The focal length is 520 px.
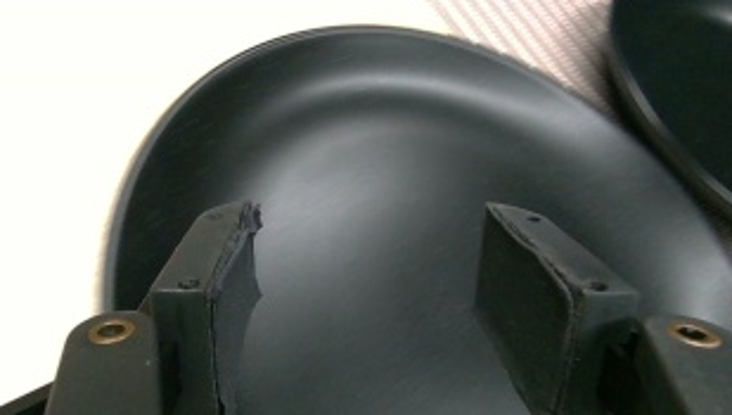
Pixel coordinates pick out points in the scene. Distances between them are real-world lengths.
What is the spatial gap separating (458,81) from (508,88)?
2.2 cm

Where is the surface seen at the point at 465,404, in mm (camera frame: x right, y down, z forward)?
(32, 64, 169)

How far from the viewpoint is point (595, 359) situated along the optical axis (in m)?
0.070

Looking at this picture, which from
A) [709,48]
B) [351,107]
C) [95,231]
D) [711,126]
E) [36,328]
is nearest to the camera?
[36,328]

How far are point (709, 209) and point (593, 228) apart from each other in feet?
0.305

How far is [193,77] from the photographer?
215 millimetres

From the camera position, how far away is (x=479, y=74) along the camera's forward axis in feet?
0.729

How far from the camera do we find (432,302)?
0.606 ft

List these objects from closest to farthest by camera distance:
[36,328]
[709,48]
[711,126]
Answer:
[36,328] → [711,126] → [709,48]

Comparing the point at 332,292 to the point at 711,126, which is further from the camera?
the point at 711,126

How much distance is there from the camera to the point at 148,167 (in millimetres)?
149

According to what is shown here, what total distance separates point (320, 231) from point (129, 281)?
0.074m

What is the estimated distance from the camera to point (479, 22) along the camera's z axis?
299 mm

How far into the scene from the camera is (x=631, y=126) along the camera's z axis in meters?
0.286

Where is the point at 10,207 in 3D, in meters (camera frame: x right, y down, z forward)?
(-0.120, 0.000, 0.163)

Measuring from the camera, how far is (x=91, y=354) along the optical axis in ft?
0.196

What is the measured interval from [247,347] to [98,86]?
123 millimetres

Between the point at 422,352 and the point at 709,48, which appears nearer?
the point at 422,352

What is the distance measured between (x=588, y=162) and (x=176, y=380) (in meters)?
0.197

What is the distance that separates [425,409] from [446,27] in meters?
0.205

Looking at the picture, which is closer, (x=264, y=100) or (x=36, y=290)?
(x=36, y=290)

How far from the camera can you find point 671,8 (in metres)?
0.345

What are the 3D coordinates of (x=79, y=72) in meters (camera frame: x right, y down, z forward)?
(-0.116, -0.055, 0.199)
